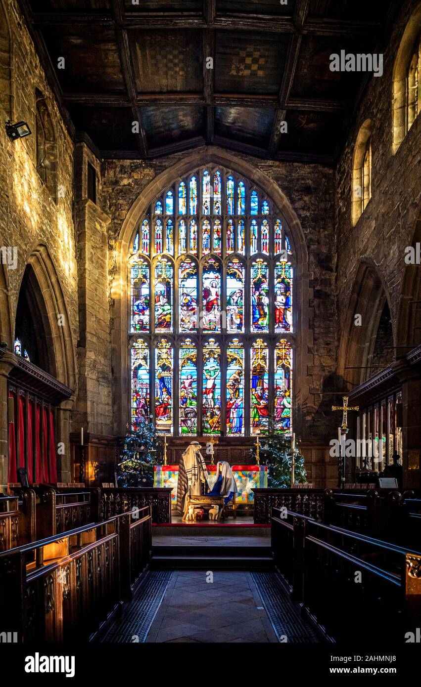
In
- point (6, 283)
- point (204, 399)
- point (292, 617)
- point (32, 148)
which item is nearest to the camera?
point (292, 617)

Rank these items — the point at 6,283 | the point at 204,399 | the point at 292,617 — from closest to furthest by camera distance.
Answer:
the point at 292,617, the point at 6,283, the point at 204,399

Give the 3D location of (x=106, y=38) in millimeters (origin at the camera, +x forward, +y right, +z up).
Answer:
(12602, -1895, 5546)

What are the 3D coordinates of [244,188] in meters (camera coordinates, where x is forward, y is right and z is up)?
(18.09, 0.88, 4.04)

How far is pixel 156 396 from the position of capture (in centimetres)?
1733

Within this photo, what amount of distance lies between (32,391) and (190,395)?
18.8 feet

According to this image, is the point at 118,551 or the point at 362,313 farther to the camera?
the point at 362,313

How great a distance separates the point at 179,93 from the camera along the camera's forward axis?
1470cm

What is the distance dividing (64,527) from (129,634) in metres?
3.17

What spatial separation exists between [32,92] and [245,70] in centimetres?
443

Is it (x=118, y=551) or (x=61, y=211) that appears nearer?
(x=118, y=551)

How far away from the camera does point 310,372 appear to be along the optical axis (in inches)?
658

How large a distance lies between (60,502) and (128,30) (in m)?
8.37

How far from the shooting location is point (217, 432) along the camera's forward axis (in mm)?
17172

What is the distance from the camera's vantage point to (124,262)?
57.1ft

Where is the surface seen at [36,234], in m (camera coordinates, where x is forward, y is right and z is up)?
(12.02, -3.01, 1.89)

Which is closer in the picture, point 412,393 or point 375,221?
point 412,393

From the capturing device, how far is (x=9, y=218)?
10.3 metres

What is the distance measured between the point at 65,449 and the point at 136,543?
672 centimetres

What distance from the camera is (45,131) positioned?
1367 centimetres

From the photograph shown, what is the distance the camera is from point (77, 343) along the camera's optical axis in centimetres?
1521

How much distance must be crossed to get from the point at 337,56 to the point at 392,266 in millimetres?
4405

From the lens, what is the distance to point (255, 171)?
17469 mm
